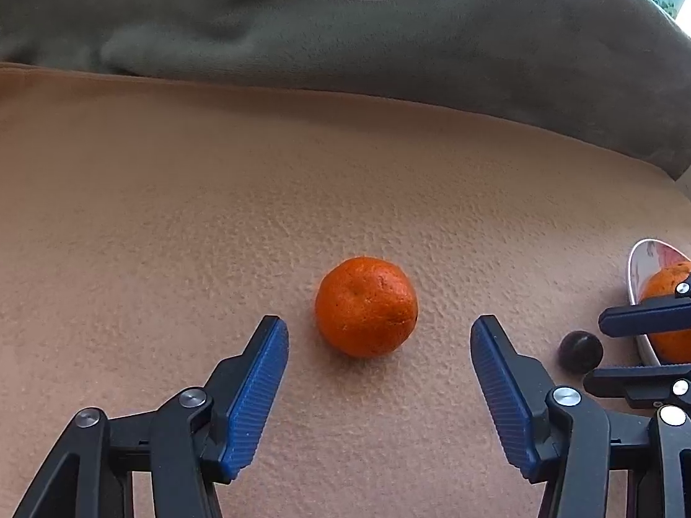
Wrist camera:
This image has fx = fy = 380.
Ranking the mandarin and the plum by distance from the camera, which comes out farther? The plum
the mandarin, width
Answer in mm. 40 mm
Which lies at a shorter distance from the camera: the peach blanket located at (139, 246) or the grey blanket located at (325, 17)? The peach blanket
